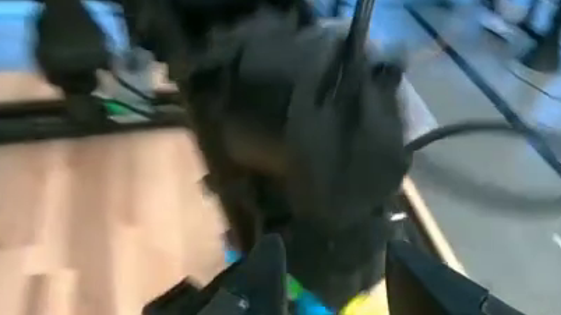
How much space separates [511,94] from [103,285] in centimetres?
241.8

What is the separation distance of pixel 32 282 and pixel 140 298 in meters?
0.110

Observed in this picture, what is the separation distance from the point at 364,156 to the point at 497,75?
8.679ft

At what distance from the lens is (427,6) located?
315.4 cm

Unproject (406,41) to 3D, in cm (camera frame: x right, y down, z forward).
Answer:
(77.7, -71.2, 274.4)

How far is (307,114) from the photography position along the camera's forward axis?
16.6cm

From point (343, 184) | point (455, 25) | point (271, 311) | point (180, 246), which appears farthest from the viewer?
point (455, 25)

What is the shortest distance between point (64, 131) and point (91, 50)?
13.5 cm

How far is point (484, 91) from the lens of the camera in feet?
7.806

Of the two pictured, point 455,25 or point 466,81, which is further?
point 455,25

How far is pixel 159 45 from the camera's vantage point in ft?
0.703

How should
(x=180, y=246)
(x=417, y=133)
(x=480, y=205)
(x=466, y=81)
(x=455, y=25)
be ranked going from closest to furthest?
(x=417, y=133) < (x=180, y=246) < (x=480, y=205) < (x=466, y=81) < (x=455, y=25)

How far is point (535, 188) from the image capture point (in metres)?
1.818

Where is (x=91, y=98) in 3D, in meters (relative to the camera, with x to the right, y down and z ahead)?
(-0.246, -0.077, 0.623)

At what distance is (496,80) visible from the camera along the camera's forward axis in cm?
246.6

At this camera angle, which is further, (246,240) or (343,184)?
(246,240)

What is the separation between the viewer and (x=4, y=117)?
0.651 m

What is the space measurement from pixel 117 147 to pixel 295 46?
0.507 metres

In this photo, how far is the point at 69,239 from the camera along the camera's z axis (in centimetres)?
51.3

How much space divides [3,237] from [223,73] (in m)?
0.430

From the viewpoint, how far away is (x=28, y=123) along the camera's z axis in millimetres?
640

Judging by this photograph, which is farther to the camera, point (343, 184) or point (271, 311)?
point (343, 184)

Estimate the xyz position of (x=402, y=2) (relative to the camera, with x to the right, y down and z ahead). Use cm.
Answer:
(86.5, -109.4, 316.9)
